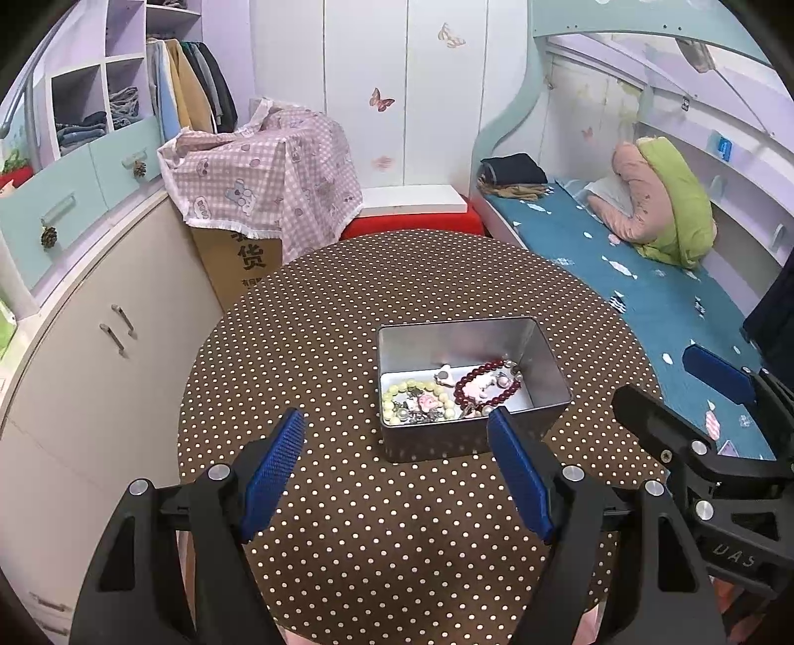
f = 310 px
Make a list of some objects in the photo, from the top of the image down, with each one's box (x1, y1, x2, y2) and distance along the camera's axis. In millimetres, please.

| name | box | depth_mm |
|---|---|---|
| pink checkered cloth | [158, 99, 363, 262] | 774 |
| folded dark clothes | [481, 153, 548, 187] | 1305 |
| white flat box | [358, 185, 468, 217] | 1426 |
| cardboard box | [191, 228, 282, 311] | 1010 |
| metal rectangular box | [378, 317, 572, 462] | 283 |
| dark red bead bracelet | [454, 359, 521, 410] | 276 |

